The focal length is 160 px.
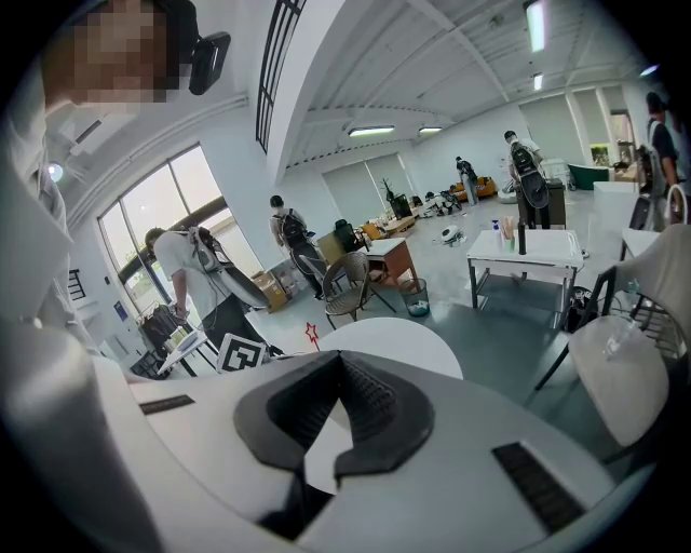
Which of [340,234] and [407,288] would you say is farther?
[340,234]

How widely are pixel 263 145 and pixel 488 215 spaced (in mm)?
5570

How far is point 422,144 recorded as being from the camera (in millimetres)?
4749

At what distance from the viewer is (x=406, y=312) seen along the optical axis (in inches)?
58.43

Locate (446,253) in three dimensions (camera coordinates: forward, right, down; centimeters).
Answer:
(256.7, 177.1, -31.8)

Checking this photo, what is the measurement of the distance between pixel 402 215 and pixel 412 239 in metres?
1.473

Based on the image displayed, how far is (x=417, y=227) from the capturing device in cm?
445.1

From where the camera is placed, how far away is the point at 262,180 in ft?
11.209

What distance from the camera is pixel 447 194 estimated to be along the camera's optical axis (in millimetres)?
4199

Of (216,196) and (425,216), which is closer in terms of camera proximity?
(216,196)

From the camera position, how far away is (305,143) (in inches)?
107.14

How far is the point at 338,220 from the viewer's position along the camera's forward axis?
166.40 inches

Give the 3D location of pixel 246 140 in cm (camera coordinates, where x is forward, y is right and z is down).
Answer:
(303.8, -244.4, -325.4)

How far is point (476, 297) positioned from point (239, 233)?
14.857 ft

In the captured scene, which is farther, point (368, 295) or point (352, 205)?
point (352, 205)

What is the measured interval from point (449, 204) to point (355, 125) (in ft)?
11.578

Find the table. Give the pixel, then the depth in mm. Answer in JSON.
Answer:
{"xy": [400, 345], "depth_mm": 438}

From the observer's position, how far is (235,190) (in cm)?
319.3
